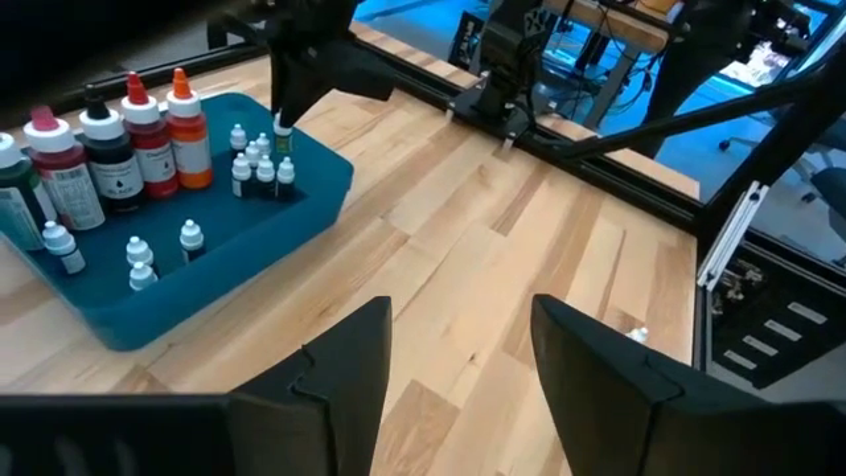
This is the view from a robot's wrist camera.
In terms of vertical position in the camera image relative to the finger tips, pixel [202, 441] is further down.
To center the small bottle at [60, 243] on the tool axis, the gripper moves 29 cm left and 6 cm down.
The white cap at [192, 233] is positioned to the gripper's left.
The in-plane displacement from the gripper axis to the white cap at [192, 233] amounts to 20 cm left and 6 cm down.
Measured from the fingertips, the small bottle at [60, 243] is 36 cm away.
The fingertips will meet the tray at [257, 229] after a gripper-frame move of 15 cm left, 5 cm down and 23 cm forward.
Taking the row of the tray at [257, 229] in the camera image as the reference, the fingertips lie below it.
